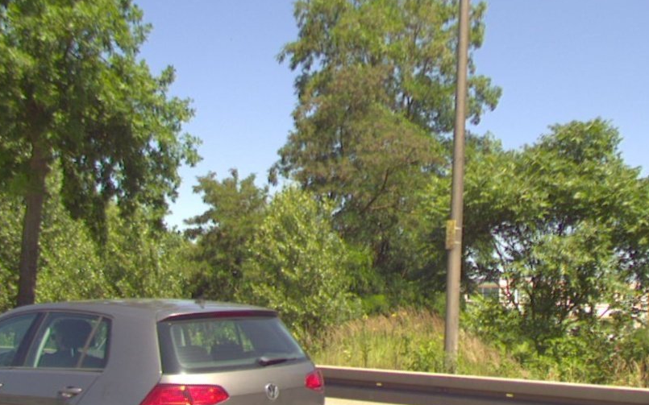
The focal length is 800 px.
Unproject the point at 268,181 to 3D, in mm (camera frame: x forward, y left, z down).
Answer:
(24856, 1745, -609)

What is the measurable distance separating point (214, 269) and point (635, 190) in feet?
41.6

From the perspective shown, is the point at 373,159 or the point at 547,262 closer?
the point at 547,262

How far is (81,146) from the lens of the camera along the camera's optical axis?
38.3 feet

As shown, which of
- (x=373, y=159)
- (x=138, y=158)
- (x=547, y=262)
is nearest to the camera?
(x=138, y=158)

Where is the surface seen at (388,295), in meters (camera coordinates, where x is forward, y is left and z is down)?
(23.93, -1.93, 2.74)

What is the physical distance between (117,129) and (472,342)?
20.3ft

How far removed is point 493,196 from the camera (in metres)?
16.3

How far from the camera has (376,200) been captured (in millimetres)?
23293

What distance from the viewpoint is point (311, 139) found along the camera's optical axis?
975 inches

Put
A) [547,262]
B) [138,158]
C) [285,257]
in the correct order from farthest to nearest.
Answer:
[285,257]
[547,262]
[138,158]

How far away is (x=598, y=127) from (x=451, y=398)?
11.7 metres

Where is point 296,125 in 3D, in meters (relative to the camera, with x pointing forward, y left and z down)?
(24.91, 0.86, -2.26)

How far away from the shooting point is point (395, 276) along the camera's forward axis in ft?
81.8

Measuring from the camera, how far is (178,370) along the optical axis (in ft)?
14.3

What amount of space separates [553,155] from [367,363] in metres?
12.8

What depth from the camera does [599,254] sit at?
1535 centimetres

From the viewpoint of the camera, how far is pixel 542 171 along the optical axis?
16.8 meters

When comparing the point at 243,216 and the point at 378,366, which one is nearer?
the point at 378,366

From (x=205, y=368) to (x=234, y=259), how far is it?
66.8ft

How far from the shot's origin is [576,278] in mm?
15011

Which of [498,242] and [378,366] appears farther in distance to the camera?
[498,242]

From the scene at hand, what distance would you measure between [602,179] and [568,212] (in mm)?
984
